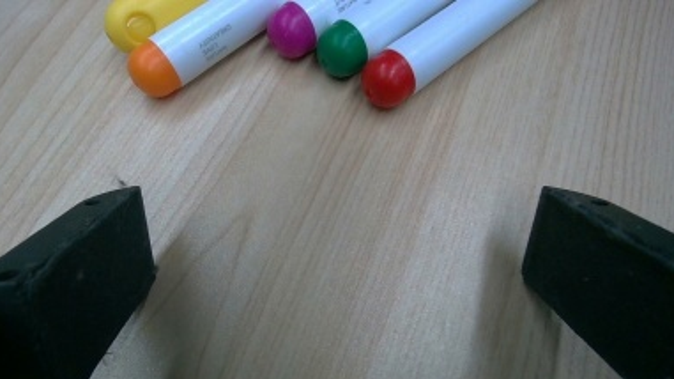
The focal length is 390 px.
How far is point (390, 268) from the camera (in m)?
0.10
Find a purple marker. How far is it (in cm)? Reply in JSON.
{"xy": [303, 18], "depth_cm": 10.9}
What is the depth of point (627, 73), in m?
0.12
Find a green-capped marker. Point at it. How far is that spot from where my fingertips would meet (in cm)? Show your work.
Where the fingertips would meet: at (344, 219), depth: about 11.2 cm
Green-capped marker: at (342, 46), depth: about 10.6 cm
Ahead = object depth - fingertip depth = 10.6 - 11.2 = -0.6 cm
Right of the fingertips: about -0.1 cm
Down from the fingertips: about -4.8 cm
Total distance = sqrt(ahead^2 + right^2 + down^2) = sqrt((-0.6)^2 + (-0.1)^2 + (-4.8)^2) = 4.8 cm
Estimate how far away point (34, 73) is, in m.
0.12
